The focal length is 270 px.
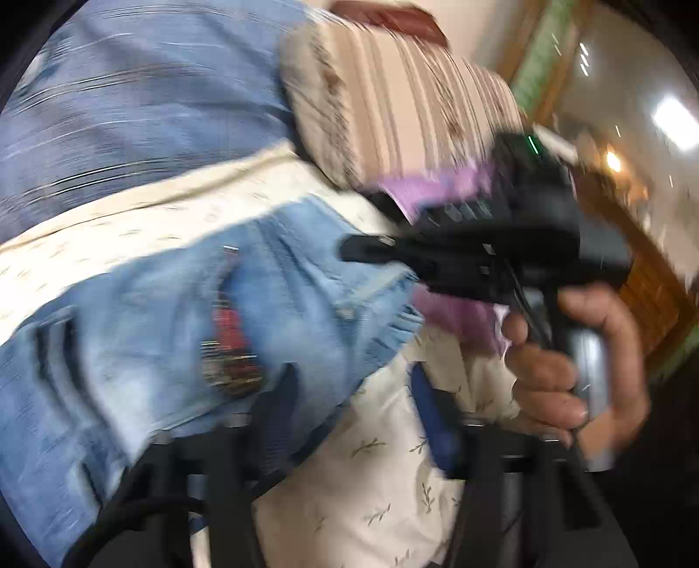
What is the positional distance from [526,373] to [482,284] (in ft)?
0.21

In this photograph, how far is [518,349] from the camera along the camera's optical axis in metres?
0.15

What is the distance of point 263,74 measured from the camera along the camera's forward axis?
323 millimetres

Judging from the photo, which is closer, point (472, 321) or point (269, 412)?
point (269, 412)

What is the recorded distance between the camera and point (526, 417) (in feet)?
0.46

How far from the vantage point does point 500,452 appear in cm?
6.2

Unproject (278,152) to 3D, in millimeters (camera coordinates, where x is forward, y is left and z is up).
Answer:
(400, 125, 236)

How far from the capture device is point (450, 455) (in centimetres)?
6.9

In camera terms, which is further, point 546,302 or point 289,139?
point 289,139

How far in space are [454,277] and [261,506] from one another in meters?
0.22

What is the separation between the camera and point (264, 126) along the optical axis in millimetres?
367

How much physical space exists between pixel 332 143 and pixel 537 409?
403mm

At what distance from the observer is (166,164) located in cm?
29.5

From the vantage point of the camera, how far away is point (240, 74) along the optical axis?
0.30 metres

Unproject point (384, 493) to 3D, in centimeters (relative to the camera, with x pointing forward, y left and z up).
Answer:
(19.0, -2.8, -17.8)

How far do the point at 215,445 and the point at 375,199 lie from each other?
412 mm

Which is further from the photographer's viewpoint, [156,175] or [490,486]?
[156,175]

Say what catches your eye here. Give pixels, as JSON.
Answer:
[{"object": "wooden door", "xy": [647, 297]}, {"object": "white leaf-print bedsheet", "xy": [380, 490]}, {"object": "striped beige pillow", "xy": [393, 101]}]
